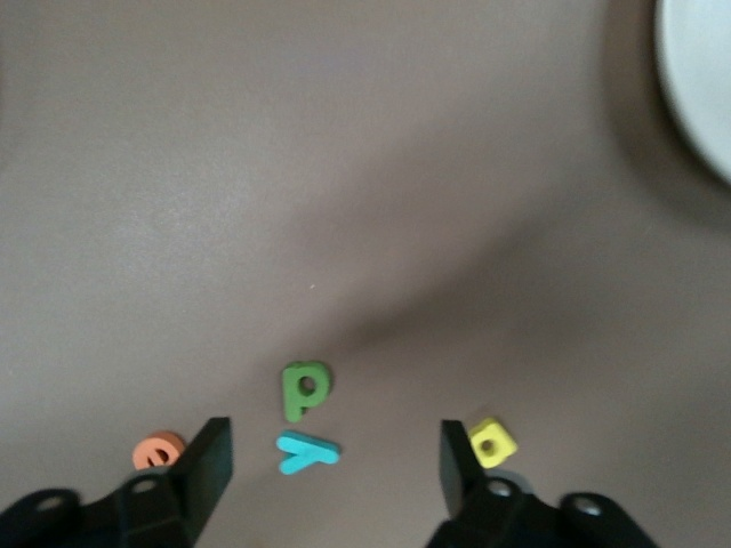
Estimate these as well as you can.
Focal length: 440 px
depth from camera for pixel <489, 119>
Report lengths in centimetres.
Pixel <489, 119> sits about 23.2 centimeters away.

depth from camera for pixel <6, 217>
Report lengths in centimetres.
Pixel <6, 217> sits about 22.9 centimeters away.

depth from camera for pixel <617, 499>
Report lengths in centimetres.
Pixel <617, 499> sits about 27.5 centimeters away.

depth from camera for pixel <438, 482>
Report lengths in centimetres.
Pixel <438, 482> sits about 26.6 centimeters away.

